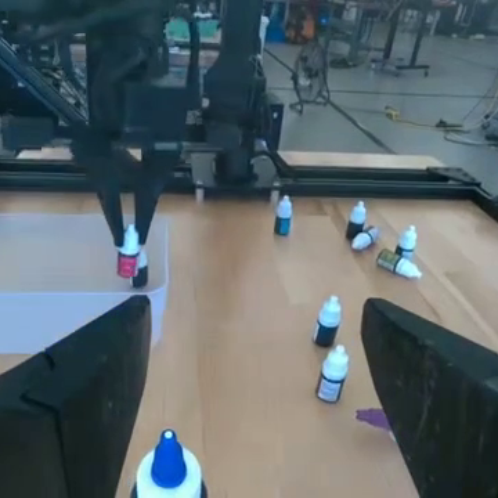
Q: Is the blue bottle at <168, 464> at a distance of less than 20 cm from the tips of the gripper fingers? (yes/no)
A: yes
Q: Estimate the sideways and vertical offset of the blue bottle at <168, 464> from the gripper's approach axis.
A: 3.1 cm to the left, then 8.8 cm down
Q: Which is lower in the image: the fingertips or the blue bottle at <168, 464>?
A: the blue bottle at <168, 464>
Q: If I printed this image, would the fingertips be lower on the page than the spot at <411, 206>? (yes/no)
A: yes
